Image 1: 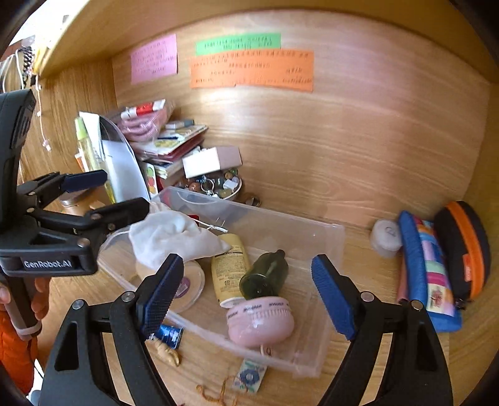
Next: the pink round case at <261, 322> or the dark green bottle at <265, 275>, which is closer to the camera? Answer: pink round case
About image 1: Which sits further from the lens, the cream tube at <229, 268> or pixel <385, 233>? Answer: pixel <385, 233>
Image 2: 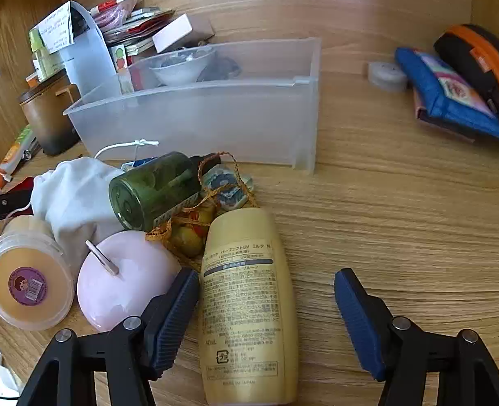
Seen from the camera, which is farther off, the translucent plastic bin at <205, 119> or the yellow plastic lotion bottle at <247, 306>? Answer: translucent plastic bin
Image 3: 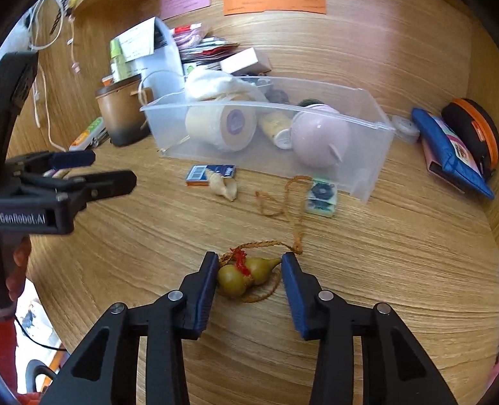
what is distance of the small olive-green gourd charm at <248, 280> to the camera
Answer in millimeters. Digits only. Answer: 108
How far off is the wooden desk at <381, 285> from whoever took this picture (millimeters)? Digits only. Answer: 108
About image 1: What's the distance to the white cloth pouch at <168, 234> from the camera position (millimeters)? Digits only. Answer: 193
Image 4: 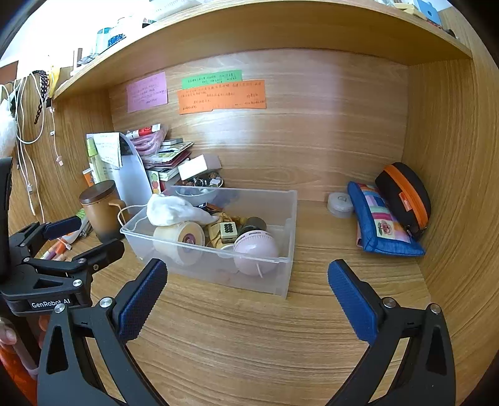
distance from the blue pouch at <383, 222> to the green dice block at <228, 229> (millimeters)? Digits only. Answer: 250
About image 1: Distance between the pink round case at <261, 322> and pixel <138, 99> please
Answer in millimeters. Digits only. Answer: 475
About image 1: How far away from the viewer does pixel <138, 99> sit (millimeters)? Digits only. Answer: 341
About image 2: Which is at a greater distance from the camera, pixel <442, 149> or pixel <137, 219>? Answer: pixel <442, 149>
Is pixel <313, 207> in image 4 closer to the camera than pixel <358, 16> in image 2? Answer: No.
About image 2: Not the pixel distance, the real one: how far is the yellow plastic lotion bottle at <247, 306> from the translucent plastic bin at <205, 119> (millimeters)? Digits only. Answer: 143
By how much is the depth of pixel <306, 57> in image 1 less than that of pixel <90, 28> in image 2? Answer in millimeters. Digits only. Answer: 56
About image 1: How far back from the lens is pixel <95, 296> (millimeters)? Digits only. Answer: 197
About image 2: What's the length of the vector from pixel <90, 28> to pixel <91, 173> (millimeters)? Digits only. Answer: 277
